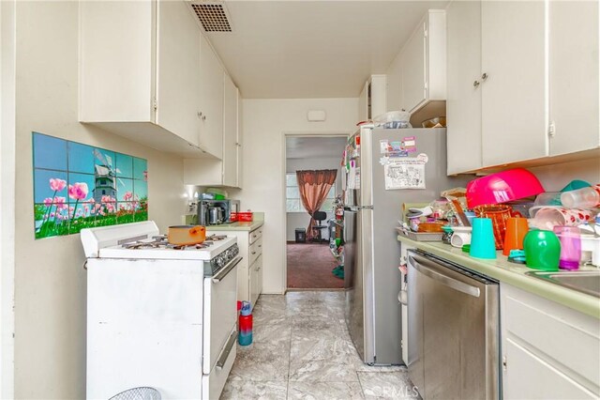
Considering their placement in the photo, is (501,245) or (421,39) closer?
(501,245)

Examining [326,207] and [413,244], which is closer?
[413,244]

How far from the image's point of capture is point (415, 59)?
80.0 inches

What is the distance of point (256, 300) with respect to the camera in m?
2.98

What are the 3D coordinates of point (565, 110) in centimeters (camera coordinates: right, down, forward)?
(98, -33, 100)

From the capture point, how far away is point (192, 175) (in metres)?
2.62

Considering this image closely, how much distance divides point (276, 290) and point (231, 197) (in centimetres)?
128

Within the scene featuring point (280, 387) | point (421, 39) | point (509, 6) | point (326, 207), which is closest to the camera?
point (509, 6)

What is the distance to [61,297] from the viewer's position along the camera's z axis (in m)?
1.24

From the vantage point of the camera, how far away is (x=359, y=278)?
6.35ft

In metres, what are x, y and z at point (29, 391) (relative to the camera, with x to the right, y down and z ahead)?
(-1.07, 0.76, 1.08)

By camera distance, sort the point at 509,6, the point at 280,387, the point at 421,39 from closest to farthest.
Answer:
the point at 509,6, the point at 280,387, the point at 421,39

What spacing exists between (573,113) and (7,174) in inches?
81.5

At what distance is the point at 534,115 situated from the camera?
1.13 metres

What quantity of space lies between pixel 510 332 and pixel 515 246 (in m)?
0.36

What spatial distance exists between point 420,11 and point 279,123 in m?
1.94

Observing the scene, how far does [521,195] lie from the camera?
129 cm

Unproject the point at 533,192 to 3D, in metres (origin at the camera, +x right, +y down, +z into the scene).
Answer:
(1.11, -0.03, 1.29)

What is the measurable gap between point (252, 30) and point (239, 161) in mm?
1458

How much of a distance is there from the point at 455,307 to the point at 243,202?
2.73 m

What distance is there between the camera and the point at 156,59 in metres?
1.35

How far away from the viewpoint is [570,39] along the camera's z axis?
3.19 ft

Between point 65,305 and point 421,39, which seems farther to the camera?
point 421,39
